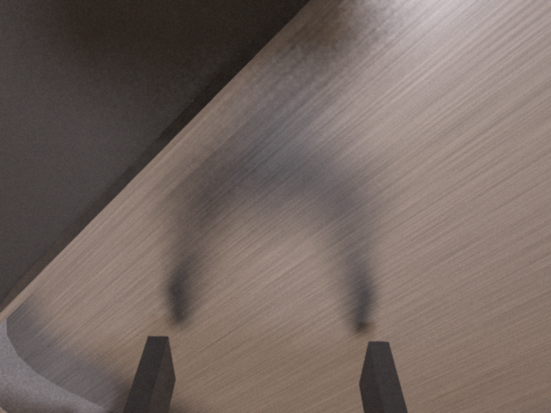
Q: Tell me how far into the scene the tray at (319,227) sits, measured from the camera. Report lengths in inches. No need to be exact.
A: 4
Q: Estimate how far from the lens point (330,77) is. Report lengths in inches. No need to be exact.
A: 4
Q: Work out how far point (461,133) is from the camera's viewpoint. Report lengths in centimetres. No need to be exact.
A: 10
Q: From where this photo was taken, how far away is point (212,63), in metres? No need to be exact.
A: 0.09
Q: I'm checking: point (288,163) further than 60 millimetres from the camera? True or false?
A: True.
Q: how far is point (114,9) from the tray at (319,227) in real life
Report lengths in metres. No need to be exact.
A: 0.07
